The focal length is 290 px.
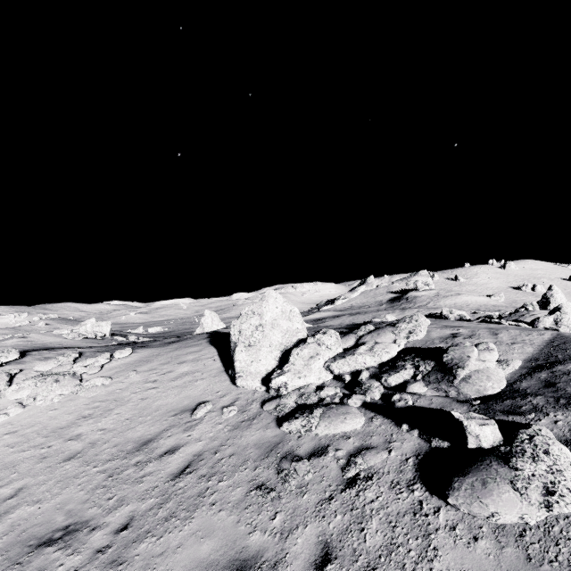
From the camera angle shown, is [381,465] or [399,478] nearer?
[399,478]

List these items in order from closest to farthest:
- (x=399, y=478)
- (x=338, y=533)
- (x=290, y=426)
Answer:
(x=338, y=533) → (x=399, y=478) → (x=290, y=426)

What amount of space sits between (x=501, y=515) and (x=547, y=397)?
3185 millimetres

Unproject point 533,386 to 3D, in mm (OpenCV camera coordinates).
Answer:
(5522, 2258, 6367)

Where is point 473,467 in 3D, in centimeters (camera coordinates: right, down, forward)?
(293, 284, 446)

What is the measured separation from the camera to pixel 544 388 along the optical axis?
20.2ft

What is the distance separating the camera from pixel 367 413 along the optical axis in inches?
271

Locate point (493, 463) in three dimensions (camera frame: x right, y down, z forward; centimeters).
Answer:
(320, 274, 439)

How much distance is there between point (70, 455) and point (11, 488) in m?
1.30

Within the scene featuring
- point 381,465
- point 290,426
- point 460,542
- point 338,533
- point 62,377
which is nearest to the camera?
point 460,542

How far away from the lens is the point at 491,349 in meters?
7.31

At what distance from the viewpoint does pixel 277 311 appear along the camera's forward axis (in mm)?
11734

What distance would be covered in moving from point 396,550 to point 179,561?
341cm

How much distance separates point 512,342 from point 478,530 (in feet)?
24.1

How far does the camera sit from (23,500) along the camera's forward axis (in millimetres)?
7066

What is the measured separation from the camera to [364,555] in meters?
3.95

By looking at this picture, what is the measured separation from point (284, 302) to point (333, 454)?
678 cm

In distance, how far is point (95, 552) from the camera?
17.2ft

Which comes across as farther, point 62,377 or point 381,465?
point 62,377

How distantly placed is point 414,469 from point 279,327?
23.6 ft

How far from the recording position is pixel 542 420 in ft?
16.7

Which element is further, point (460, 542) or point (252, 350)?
point (252, 350)

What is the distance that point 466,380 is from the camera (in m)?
6.34
